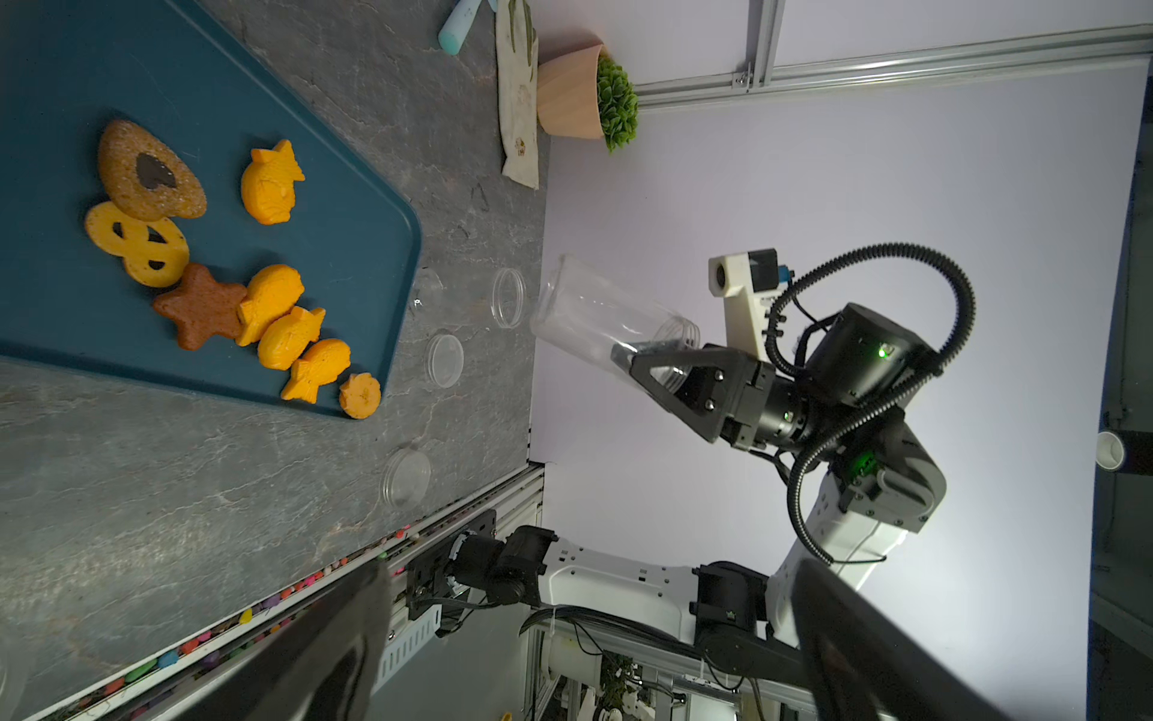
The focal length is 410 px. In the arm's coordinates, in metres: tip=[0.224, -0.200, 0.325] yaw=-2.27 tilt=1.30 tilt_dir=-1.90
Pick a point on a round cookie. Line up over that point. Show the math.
Round cookie: pixel (154, 188)
Going straight down, the gripper lands: left of the image
Offset right in the image ~ 0.075 m
Offset up in the image ~ 0.123 m
Image right, in the arm's axes = (cos(yaw), sin(yaw)) = (cos(-2.27), sin(-2.27)) = (-0.644, -0.765)
Image up, in the arm's axes = (-sin(yaw), cos(yaw)) = (0.765, -0.644)
Move = offset right * image right + offset up * image up = 0.075 * (-0.644, -0.765) + 0.123 * (0.765, -0.644) = (0.046, -0.137) m
New position = tip + move = (0.224, -0.200) + (0.046, -0.137) = (0.270, -0.337) m
Distance to move = sqrt(0.046**2 + (-0.137)**2) = 0.145 m
Lined up to begin with (within 0.02 m)? 0.145 >= 0.02, so no
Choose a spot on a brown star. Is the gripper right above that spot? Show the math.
Brown star: pixel (198, 306)
Going straight down, the gripper lands: left of the image
Offset right in the image ~ 0.091 m
Offset up in the image ~ 0.061 m
Image right, in the arm's axes = (cos(yaw), sin(yaw)) = (cos(-2.27), sin(-2.27)) = (-0.644, -0.765)
Image up, in the arm's axes = (-sin(yaw), cos(yaw)) = (0.765, -0.644)
Move = offset right * image right + offset up * image up = 0.091 * (-0.644, -0.765) + 0.061 * (0.765, -0.644) = (-0.012, -0.109) m
New position = tip + move = (0.224, -0.200) + (-0.012, -0.109) = (0.212, -0.309) m
Distance to move = sqrt((-0.012)**2 + (-0.109)**2) = 0.110 m
Lined up (within 0.02 m)? 0.110 >= 0.02, so no
